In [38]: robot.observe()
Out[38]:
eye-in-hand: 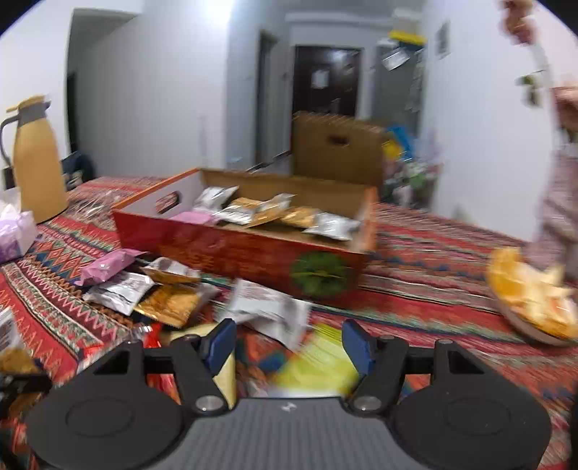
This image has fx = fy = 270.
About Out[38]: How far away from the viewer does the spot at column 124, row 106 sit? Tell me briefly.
The depth is 8.3 feet.
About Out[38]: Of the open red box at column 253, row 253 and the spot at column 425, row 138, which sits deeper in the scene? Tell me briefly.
The spot at column 425, row 138, by depth.
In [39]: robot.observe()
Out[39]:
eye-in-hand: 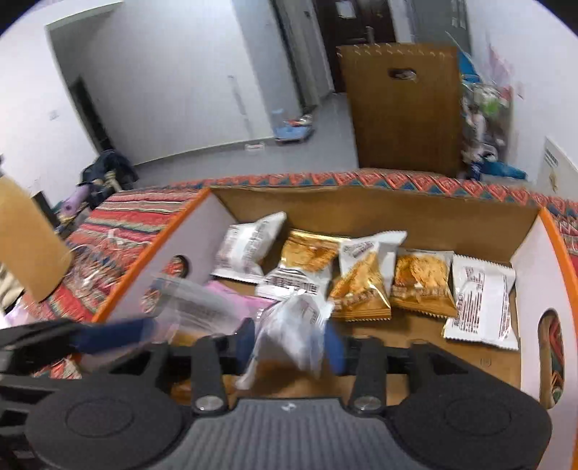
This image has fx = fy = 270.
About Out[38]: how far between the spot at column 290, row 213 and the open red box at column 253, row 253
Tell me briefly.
0.5 feet
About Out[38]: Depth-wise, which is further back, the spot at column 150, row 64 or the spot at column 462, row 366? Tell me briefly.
Farther: the spot at column 150, row 64
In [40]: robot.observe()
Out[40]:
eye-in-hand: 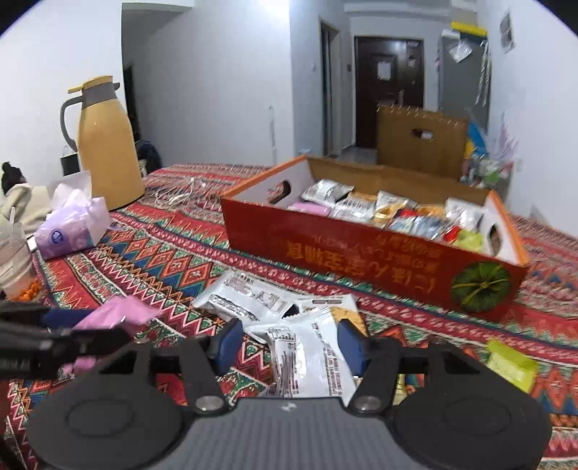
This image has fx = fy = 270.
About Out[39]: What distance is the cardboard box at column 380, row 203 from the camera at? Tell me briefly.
Its depth is about 0.7 feet.
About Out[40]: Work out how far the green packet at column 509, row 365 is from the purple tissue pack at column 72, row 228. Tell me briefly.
Best guess: 1.8 feet.
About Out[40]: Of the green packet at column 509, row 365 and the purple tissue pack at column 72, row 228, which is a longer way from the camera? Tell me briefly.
the purple tissue pack
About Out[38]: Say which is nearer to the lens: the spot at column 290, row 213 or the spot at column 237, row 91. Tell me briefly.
The spot at column 290, row 213, I think.
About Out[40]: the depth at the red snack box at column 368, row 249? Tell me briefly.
The depth is 0.8 feet.
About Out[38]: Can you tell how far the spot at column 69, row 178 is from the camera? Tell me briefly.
5.3 feet from the camera.
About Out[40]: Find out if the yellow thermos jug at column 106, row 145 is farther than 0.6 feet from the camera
yes
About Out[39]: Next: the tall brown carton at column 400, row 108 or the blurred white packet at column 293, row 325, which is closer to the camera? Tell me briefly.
It looks like the blurred white packet is nearer.
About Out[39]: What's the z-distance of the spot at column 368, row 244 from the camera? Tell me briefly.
It's 0.7 feet away.
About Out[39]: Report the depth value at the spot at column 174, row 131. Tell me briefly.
Maybe 9.1 feet.
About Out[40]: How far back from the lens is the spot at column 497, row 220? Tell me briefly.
It's about 0.9 feet away.
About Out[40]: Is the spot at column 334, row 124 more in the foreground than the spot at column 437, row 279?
no
